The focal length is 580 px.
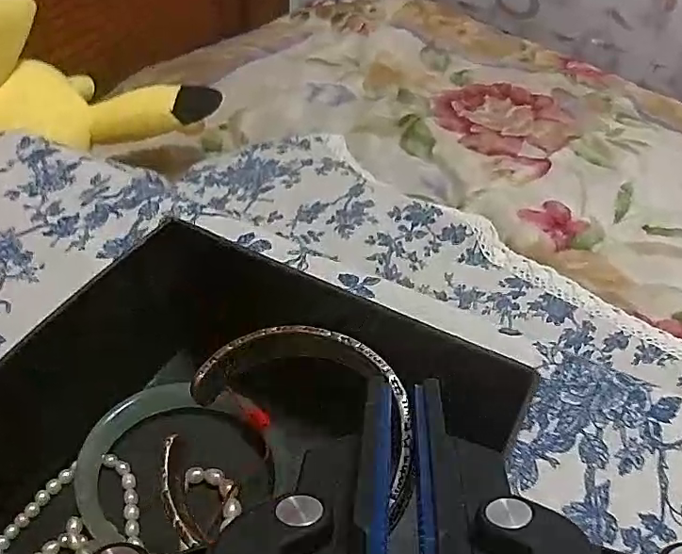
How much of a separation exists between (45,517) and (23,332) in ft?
0.300

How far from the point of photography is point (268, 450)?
189 mm

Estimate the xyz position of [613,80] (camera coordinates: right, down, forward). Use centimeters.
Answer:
(57.4, -41.8, 108.6)

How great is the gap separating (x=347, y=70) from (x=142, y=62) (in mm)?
410

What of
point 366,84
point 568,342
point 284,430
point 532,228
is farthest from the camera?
point 366,84

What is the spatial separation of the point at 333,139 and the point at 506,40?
624mm

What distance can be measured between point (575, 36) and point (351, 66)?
1.097m

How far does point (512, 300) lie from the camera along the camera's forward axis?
23.61 inches

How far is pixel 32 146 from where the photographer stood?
33.6 cm

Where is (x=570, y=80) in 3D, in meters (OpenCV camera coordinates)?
(0.463, -0.401, 1.071)

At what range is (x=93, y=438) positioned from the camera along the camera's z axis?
0.180 meters

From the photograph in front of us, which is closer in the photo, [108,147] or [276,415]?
[276,415]

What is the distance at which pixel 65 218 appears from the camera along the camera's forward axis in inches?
11.12

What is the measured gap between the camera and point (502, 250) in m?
0.665

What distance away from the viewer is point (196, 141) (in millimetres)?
769

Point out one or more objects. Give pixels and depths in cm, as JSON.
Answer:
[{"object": "engraved metal cuff", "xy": [302, 350], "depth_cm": 14.3}]

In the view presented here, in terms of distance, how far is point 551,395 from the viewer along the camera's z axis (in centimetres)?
20.3

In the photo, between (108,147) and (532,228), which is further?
(532,228)
